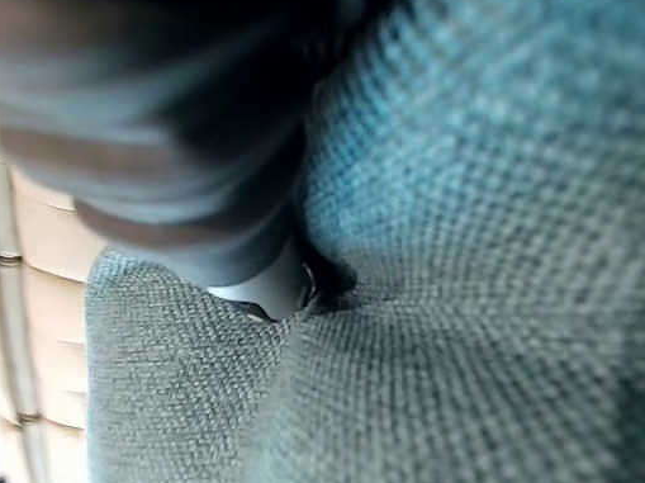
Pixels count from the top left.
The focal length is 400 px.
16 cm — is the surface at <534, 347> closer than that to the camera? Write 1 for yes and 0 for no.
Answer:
1
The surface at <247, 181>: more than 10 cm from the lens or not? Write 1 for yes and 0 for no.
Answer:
0
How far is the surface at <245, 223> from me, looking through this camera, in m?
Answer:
roughly 0.077 m
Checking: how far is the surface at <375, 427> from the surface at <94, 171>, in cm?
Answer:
roughly 6.2 cm
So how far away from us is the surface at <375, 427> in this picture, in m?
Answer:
roughly 0.068 m
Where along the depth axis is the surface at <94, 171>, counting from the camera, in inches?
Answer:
roughly 2.4 in
